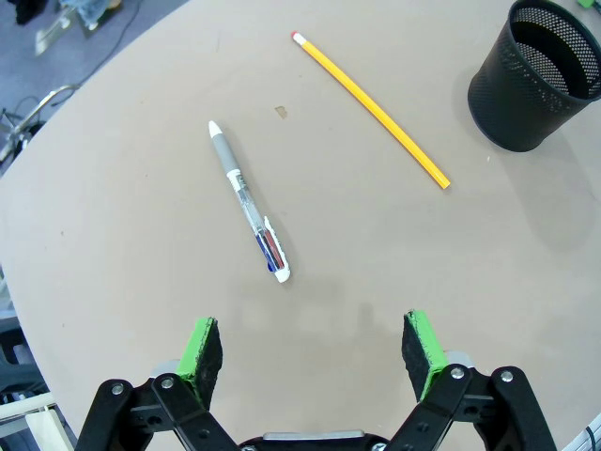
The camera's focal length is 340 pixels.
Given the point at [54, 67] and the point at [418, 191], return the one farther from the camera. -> point at [54, 67]
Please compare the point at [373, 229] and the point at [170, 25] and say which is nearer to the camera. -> point at [373, 229]
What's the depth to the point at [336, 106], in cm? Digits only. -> 26.2
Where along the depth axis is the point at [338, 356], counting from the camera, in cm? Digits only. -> 24.0
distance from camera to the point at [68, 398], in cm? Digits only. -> 27.1
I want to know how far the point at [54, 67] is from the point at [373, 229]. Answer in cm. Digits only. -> 215.5
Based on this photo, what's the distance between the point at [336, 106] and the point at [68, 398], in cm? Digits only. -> 39.4
